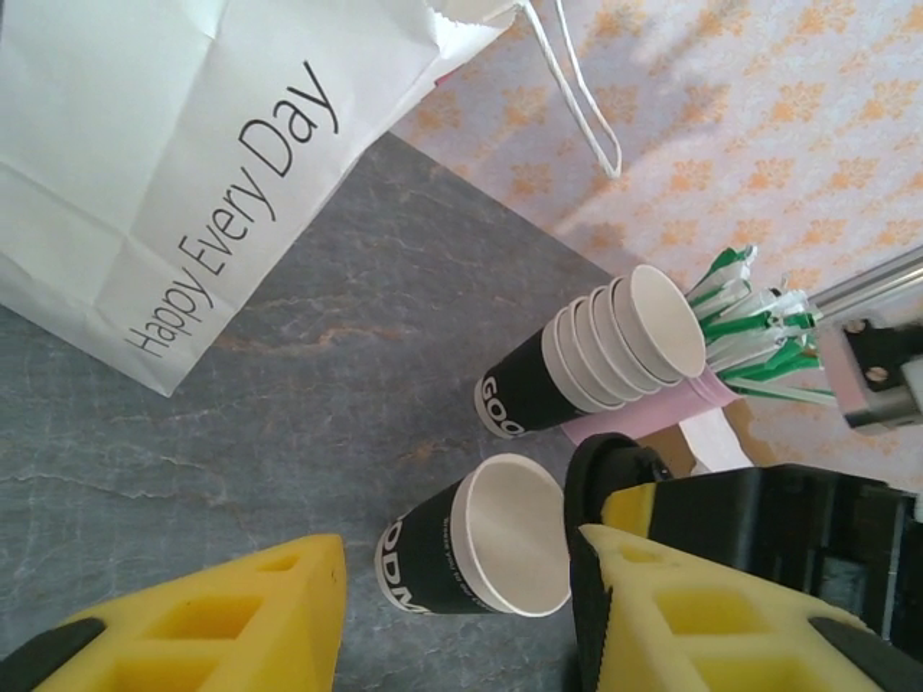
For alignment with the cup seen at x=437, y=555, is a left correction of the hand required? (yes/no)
yes
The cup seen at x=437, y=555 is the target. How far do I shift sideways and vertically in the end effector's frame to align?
Move the gripper 0.013 metres to the left and 0.167 metres down.
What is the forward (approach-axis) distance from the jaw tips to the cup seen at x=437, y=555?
0.161 metres or so.
